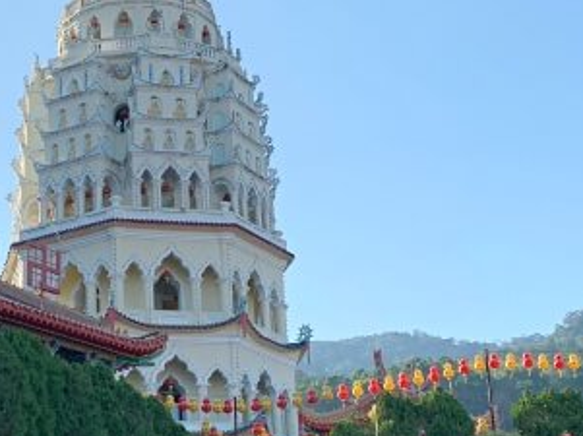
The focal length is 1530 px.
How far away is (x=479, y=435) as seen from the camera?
3723 cm

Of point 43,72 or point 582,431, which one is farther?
point 43,72

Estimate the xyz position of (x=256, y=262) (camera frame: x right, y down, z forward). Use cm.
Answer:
(-112, 143, 4913)

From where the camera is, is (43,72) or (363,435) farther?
(43,72)

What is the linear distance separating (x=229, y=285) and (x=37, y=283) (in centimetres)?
1236

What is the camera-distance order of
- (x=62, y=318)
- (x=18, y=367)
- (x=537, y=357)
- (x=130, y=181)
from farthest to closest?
(x=130, y=181), (x=537, y=357), (x=62, y=318), (x=18, y=367)

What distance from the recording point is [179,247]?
155ft

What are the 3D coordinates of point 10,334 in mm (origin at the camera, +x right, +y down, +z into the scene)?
(-4584, 1898, 24772)

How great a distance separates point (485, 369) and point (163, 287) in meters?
14.4

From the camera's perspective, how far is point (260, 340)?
1853 inches

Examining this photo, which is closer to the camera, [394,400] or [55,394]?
[55,394]

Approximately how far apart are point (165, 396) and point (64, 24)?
657 inches

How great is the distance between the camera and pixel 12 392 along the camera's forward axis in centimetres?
2345

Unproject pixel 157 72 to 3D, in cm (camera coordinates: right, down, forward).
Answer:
(-434, -472, 4955)

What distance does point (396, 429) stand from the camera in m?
31.5

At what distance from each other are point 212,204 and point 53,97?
6.58 metres

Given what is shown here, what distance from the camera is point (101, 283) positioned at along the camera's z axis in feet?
153

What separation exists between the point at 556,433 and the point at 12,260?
23.0m

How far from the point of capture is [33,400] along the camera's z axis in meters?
23.9

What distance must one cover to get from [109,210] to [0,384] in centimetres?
2382

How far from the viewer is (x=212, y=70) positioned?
50832 millimetres

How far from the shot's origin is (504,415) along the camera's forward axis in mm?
80136

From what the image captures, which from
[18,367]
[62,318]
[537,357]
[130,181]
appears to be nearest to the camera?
[18,367]
